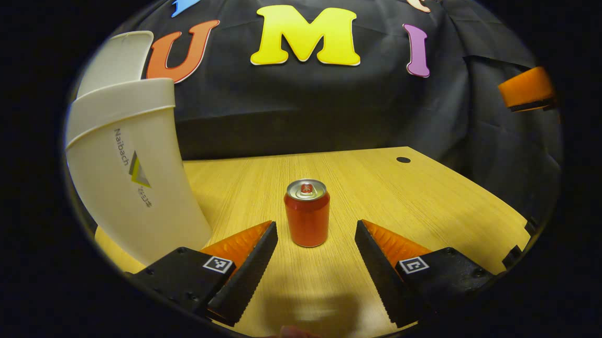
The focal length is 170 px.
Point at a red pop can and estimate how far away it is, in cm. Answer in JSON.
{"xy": [307, 195], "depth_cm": 19.7}
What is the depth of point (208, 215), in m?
0.265
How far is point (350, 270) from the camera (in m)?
0.177
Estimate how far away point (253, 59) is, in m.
0.384
